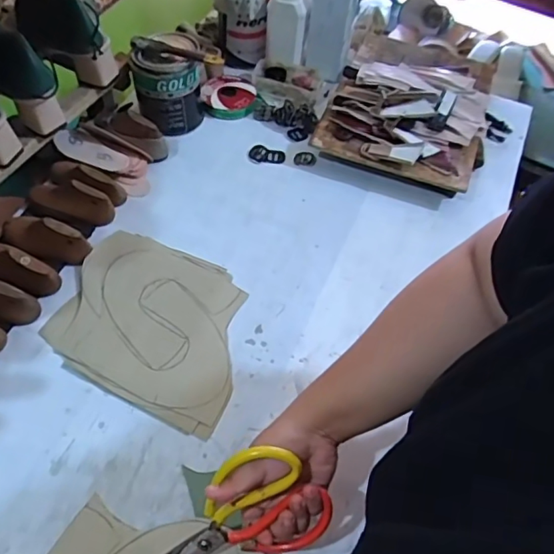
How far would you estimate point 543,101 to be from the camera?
128.1 cm

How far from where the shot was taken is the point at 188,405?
0.645m

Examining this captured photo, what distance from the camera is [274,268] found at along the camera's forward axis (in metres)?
0.764

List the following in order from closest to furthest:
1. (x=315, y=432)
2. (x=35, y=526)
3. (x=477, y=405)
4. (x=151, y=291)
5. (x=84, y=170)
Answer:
(x=477, y=405), (x=315, y=432), (x=35, y=526), (x=151, y=291), (x=84, y=170)

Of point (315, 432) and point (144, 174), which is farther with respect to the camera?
point (144, 174)

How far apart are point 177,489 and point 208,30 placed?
83.8 centimetres

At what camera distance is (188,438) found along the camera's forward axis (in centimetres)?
62.5

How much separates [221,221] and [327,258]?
0.174 metres

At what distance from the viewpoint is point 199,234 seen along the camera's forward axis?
79.2 centimetres

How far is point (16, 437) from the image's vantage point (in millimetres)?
616

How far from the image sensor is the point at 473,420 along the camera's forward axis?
0.289 m

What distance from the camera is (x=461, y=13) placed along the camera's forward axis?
1.523 metres

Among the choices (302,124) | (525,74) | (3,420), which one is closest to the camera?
(3,420)

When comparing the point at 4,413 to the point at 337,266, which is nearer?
the point at 4,413

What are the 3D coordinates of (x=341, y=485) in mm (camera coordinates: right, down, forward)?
(74, 240, 612)

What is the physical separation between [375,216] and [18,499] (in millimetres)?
614

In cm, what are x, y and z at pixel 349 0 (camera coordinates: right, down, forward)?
(12.3, -47.1, 90.4)

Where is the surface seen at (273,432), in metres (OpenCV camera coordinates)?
(-0.004, 0.150, 0.512)

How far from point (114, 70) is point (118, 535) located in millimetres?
648

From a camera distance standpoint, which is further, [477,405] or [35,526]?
[35,526]

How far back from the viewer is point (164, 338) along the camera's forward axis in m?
0.682

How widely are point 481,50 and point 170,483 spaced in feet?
3.699

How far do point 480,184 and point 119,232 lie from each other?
589 millimetres
